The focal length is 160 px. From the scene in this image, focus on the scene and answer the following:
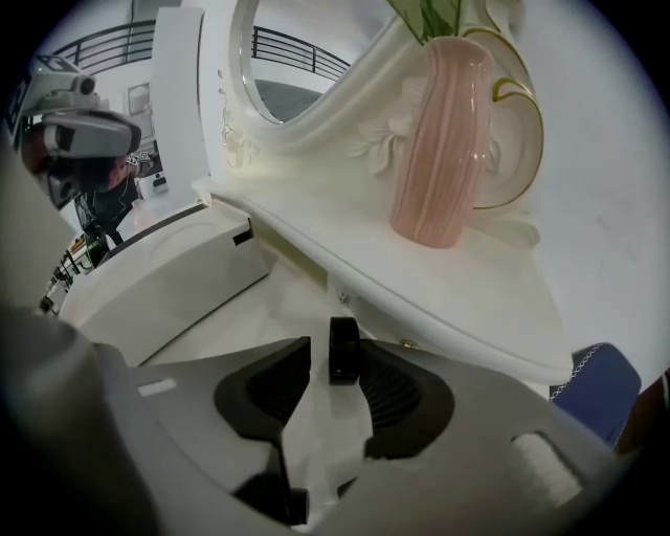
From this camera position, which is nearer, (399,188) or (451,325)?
(451,325)

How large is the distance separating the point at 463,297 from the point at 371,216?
0.10 meters

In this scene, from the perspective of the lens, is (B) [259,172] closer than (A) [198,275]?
No

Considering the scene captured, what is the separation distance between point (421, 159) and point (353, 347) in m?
0.12

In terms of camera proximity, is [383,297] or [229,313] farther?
[229,313]

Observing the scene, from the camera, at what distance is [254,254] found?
17.2cm

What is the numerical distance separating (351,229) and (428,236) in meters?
0.06

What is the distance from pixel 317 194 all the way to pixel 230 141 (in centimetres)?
36.0

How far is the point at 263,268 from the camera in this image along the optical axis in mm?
189

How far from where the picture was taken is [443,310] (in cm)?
6.6

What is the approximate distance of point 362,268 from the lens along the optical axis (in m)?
0.09

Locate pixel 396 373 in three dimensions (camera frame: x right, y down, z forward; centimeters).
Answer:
(2.8, 5.0, 6.1)

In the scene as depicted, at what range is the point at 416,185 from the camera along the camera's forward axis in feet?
0.27

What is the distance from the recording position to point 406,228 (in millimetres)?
100

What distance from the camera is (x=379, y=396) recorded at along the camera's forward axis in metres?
0.07

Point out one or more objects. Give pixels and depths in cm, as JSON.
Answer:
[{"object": "small black cylinder", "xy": [342, 361], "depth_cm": 9.6}]

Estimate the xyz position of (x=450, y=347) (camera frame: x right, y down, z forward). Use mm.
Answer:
(52, 37, 56)

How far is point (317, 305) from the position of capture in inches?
6.75
